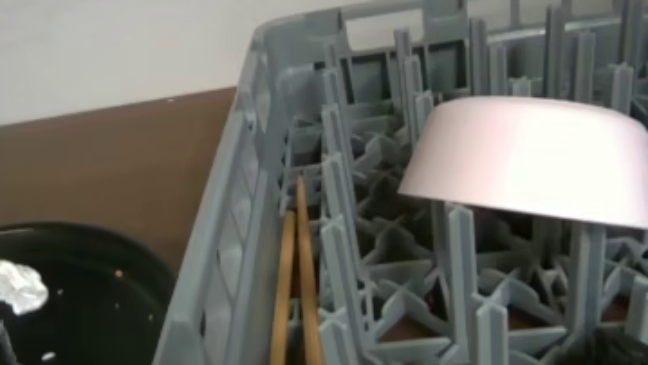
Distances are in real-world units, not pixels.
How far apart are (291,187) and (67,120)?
1.133 feet

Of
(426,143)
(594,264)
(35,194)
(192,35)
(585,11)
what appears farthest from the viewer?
(192,35)

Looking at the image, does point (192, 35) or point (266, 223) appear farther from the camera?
point (192, 35)

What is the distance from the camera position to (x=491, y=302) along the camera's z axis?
210 millimetres

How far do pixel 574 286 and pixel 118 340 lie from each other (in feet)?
0.808

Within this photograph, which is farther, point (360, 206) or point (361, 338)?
point (360, 206)

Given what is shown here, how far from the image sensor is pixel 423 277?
0.328m

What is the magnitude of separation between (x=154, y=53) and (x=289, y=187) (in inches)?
11.28

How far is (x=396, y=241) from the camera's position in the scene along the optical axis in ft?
1.161

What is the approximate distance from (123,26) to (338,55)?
255mm

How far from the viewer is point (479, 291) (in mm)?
313

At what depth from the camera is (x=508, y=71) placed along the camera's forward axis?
47.4 cm

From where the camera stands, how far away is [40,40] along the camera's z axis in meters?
0.598

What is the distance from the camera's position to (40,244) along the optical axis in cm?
41.8

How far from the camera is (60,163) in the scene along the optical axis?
1.813 ft

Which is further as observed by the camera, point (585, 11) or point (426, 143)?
point (585, 11)

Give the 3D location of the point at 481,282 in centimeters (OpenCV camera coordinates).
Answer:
(8.2, 5.2, 31.9)

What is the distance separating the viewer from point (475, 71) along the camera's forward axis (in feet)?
1.500

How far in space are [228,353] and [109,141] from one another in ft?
1.285

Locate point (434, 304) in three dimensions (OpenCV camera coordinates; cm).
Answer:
(5.8, 6.4, 31.9)

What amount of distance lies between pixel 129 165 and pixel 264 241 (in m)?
0.252

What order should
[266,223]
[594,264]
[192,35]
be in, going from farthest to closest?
[192,35]
[266,223]
[594,264]

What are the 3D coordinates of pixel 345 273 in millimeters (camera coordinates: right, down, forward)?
(9, 41, 270)
